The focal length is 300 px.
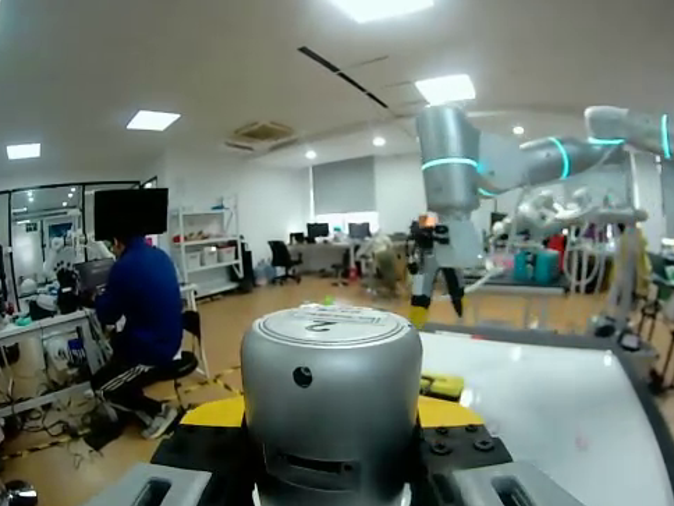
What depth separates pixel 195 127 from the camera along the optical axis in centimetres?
354.5

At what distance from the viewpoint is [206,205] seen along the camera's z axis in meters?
4.73

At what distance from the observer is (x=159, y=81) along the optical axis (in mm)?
2161

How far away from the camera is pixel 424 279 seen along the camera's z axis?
0.47 m

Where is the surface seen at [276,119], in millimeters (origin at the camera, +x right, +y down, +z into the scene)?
(-834, -1868, 3749)

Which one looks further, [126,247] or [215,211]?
[215,211]

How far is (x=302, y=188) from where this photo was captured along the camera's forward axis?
6162 millimetres

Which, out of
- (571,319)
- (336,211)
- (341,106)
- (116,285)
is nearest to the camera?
(116,285)

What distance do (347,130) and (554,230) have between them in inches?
141.78

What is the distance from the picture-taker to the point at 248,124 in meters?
3.80

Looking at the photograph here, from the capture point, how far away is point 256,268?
5456 mm

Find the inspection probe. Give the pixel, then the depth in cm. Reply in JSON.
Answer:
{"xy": [330, 361], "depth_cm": 6.3}

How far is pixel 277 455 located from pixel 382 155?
5.63 metres

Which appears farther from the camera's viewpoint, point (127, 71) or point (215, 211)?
point (215, 211)

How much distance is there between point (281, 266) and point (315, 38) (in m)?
4.34

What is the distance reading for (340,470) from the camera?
0.198 feet

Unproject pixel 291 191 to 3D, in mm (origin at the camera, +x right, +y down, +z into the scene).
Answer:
(-942, -1288, 6045)
